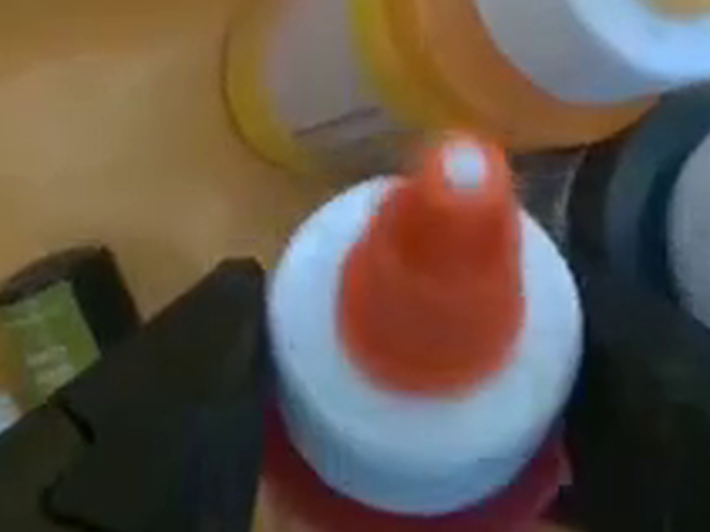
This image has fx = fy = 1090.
Find the distance between the orange-capped red bottle at x=418, y=318 and the spot at x=230, y=372.
Answer:
1.4 cm
I'm wondering how far the spot at x=287, y=122 is from the spot at x=381, y=291.
Answer:
8.1 cm
how far apart the spot at x=176, y=452 and the spot at x=105, y=143
Answer:
10.6 cm
Depth to the orange-capped red bottle at x=418, y=318, please.
Answer:
7.9 cm
What's the length of the vector from the spot at x=267, y=469 to the spot at x=79, y=385?
Answer:
2.5 cm
What's the distance from my viewpoint to the spot at x=79, y=385?
Answer:
7.8 cm
The spot at x=105, y=143 and the spot at x=176, y=452: which one is nearer to the camera?
Answer:
the spot at x=176, y=452
Who is nearer to the camera, the spot at x=267, y=469 or the spot at x=287, y=122?
Answer:
the spot at x=267, y=469
